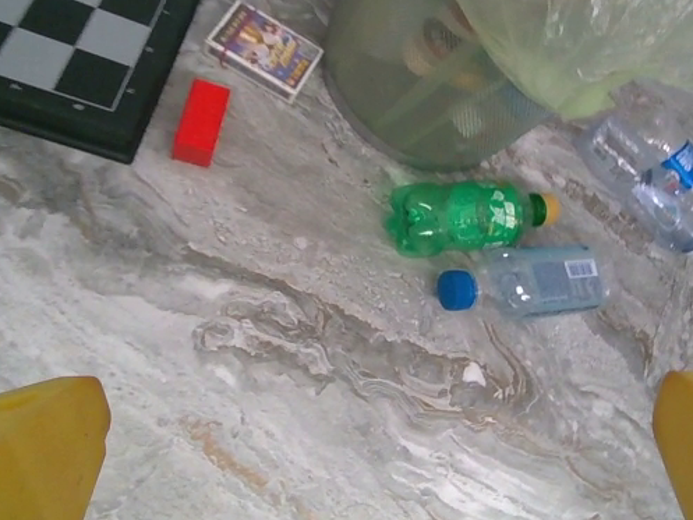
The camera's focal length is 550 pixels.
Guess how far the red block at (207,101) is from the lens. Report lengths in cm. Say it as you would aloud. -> Forty-two centimetres.
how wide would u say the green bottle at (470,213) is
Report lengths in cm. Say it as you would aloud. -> Six centimetres.
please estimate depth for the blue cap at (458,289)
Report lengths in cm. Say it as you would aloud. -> Forty-three centimetres.
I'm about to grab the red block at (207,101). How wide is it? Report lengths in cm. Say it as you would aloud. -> Three centimetres.
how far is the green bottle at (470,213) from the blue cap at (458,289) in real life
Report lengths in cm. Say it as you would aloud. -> Six centimetres.
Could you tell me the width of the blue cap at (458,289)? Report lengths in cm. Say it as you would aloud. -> Three centimetres.
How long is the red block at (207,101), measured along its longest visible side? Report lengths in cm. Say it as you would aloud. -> Six centimetres.
